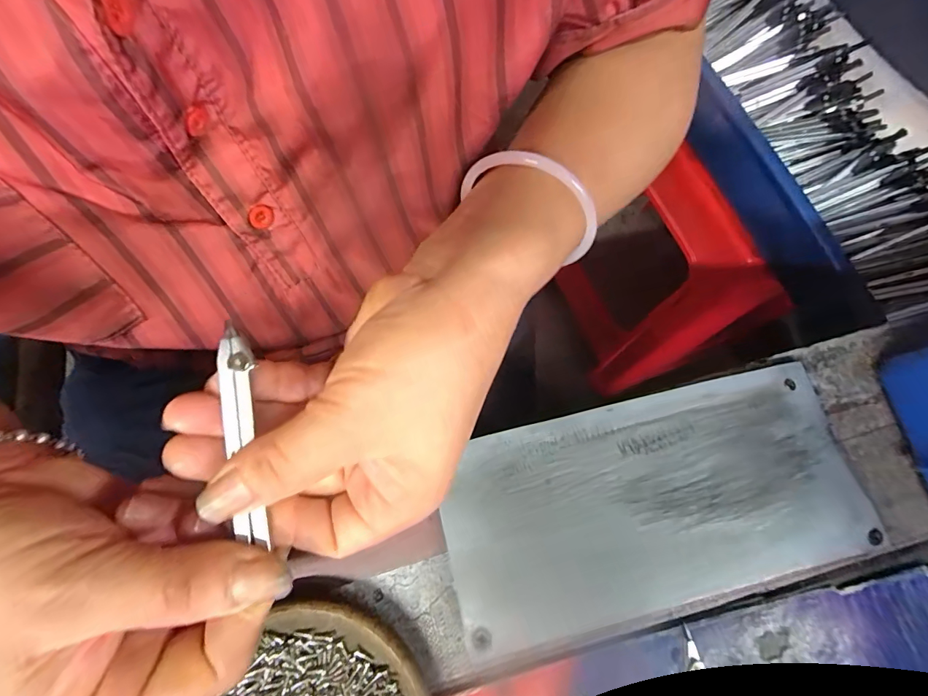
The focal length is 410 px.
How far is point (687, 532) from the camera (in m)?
0.198
